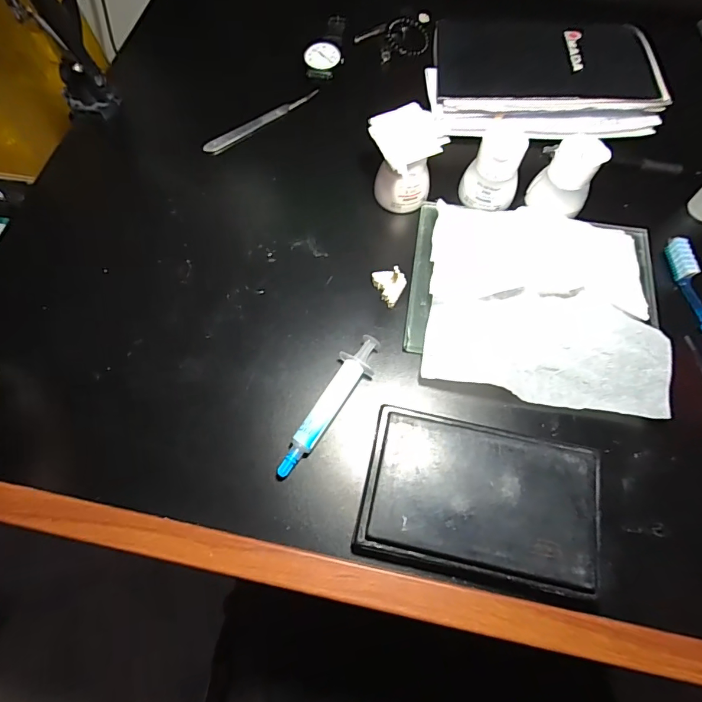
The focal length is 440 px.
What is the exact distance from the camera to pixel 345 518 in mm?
305

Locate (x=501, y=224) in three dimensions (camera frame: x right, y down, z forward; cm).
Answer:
(12.9, -10.8, 37.8)

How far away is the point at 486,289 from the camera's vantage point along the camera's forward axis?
1.192 feet

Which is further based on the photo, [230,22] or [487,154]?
[230,22]

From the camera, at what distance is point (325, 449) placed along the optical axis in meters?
0.327

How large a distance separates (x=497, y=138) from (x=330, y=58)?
0.685 ft

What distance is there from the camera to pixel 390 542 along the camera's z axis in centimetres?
28.1

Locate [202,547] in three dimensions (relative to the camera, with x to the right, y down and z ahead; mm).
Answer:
(-99, 131, 294)

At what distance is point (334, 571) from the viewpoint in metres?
0.288

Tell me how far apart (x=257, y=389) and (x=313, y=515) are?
0.103m

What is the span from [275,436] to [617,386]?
260 mm

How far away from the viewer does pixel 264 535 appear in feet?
0.990

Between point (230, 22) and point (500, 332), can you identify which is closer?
point (500, 332)

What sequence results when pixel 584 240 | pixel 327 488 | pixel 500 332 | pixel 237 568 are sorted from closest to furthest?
pixel 237 568
pixel 327 488
pixel 500 332
pixel 584 240

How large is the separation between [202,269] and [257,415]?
142 millimetres

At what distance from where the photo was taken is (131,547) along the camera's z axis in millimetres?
291

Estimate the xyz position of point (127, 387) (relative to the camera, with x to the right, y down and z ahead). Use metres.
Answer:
(-0.174, 0.028, 0.343)

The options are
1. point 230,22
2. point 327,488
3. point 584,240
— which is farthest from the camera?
point 230,22

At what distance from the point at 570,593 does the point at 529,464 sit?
0.258 ft

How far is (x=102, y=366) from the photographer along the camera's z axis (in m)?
0.351

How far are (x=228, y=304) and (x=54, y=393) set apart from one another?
0.543 ft

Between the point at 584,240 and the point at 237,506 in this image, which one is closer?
the point at 237,506

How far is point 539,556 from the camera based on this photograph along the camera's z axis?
27.7 cm
